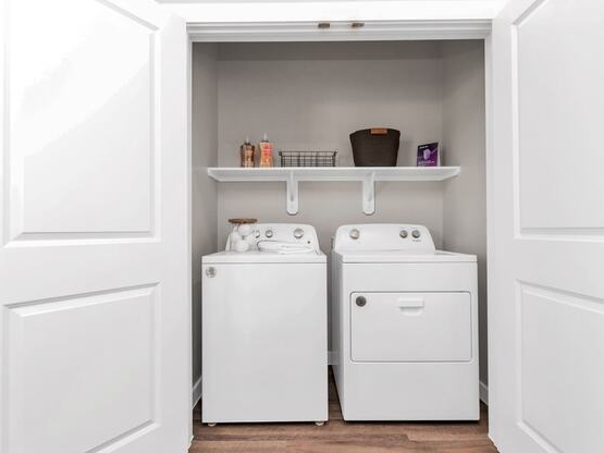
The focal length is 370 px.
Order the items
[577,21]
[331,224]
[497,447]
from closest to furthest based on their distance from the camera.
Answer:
[577,21]
[497,447]
[331,224]

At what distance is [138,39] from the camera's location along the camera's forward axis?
4.14ft

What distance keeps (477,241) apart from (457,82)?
3.16ft

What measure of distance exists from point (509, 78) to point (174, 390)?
5.50 feet

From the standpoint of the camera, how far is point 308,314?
170 cm

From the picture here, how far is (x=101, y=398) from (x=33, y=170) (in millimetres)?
727

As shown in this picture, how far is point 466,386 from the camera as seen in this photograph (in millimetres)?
1697

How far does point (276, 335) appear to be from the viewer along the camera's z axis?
169 cm

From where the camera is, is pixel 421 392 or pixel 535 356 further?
pixel 421 392

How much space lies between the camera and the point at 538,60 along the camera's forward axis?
3.89ft

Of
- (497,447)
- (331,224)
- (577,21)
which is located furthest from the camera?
(331,224)

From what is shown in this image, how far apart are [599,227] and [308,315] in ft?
3.70

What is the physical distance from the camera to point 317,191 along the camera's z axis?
242cm

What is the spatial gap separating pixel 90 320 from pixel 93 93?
0.71m

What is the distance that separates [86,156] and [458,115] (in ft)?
6.36

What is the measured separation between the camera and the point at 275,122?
7.95ft

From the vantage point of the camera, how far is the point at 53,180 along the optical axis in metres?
1.08

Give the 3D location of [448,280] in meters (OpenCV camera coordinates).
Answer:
(0.69, 0.25, 1.72)

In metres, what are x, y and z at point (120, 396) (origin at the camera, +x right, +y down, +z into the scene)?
(-0.60, 0.56, 1.22)

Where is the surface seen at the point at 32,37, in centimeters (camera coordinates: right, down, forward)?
(-75, -53, 103)

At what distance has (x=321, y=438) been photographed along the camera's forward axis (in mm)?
1626

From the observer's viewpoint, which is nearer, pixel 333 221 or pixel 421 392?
pixel 421 392

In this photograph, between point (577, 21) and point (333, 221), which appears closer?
point (577, 21)
